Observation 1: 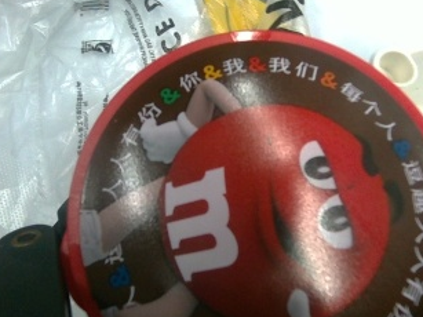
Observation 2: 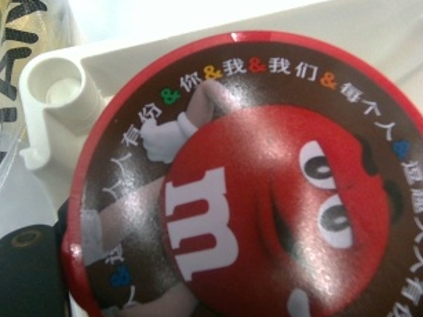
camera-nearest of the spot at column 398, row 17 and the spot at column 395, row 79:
The spot at column 398, row 17.
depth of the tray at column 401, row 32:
0.144 m.
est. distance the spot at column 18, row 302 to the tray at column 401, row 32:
0.177 m.
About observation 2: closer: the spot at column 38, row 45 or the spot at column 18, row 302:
The spot at column 18, row 302.
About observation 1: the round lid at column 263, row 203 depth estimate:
0.043 m.
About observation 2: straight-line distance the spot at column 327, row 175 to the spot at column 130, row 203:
0.030 m.
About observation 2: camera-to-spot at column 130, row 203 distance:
0.045 m.
